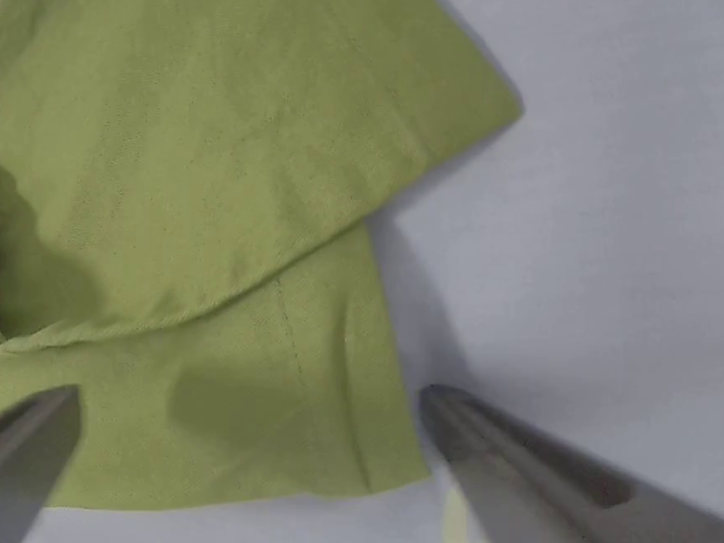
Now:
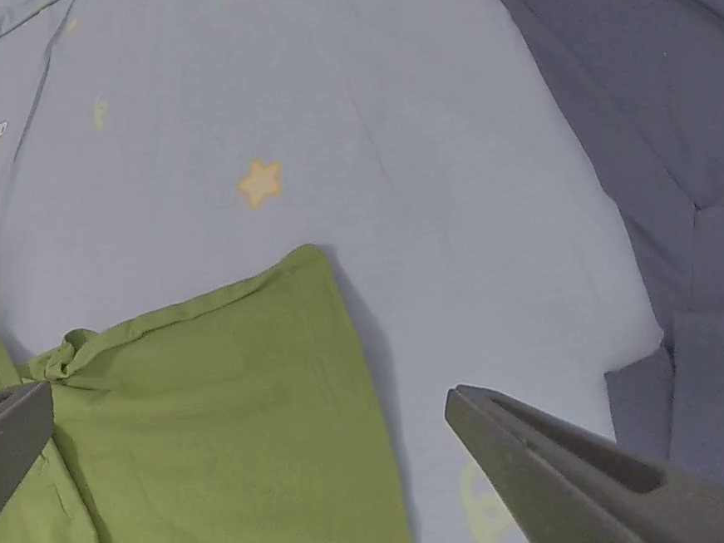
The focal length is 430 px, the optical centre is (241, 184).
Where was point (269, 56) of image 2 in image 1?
out of view
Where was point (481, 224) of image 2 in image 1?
out of view
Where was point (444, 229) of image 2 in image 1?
out of view
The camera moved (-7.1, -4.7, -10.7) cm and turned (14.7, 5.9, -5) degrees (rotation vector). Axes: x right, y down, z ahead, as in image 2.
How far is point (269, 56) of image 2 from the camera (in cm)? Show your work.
Same point in image 1: out of view, so can't triangulate
Depth: about 34.2 cm
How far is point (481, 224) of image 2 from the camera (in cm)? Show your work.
Same point in image 1: out of view, so can't triangulate
Depth: about 20.8 cm
